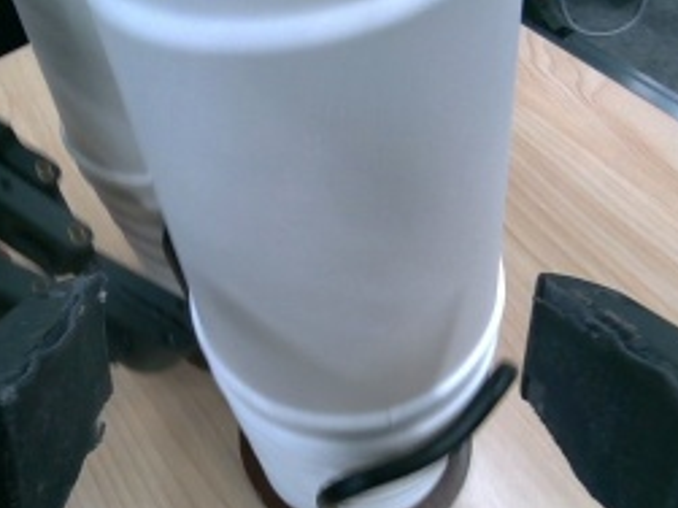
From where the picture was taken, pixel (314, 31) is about 8.2 centimeters away.
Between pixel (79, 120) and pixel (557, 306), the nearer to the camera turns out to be pixel (557, 306).
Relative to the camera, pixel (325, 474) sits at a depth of 17.4 centimeters.
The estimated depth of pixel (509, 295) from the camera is 32.3 centimeters.
